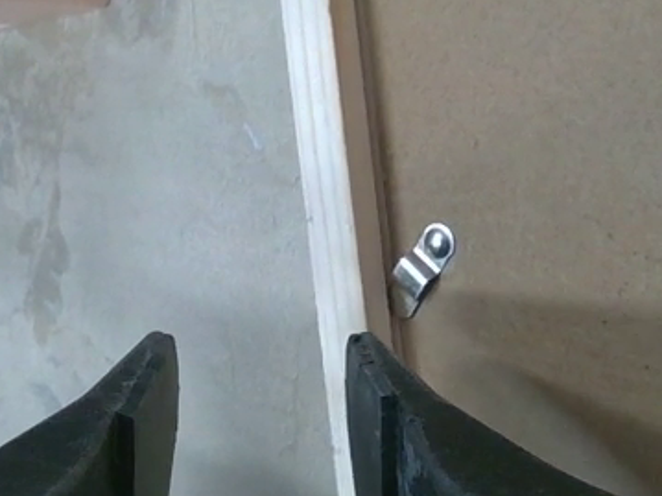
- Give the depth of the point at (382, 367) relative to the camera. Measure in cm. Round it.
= 12
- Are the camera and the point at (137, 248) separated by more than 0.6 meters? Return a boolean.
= false
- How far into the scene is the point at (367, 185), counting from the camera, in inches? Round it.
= 7
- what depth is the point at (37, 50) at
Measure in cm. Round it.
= 30
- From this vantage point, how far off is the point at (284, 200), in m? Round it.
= 0.21
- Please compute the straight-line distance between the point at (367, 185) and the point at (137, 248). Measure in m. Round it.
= 0.11
